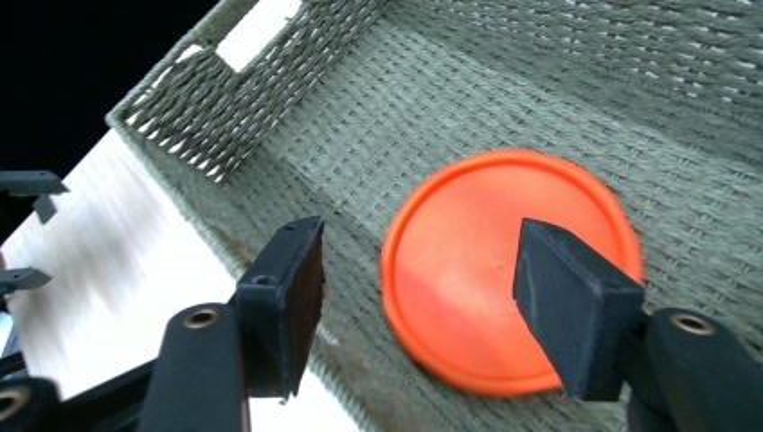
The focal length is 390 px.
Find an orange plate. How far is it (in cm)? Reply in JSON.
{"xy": [448, 252], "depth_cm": 25.0}
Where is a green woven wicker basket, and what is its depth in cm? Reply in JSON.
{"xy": [391, 87], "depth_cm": 34.1}
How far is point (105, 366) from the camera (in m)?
0.343
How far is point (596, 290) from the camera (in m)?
0.069
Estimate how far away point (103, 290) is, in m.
0.380
